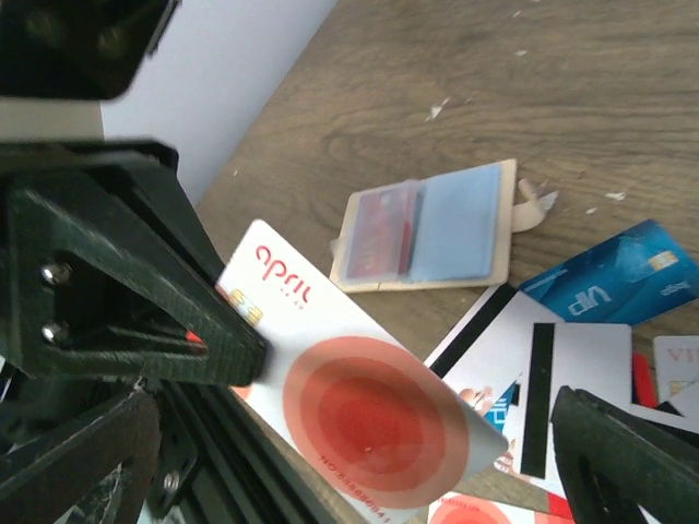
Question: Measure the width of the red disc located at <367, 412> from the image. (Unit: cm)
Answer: 5.2 centimeters

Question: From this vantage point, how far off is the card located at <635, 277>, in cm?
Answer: 23.6 centimeters

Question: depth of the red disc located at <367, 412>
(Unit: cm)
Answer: 11.5 centimeters

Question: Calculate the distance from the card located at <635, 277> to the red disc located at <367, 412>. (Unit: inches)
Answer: 7.9 inches

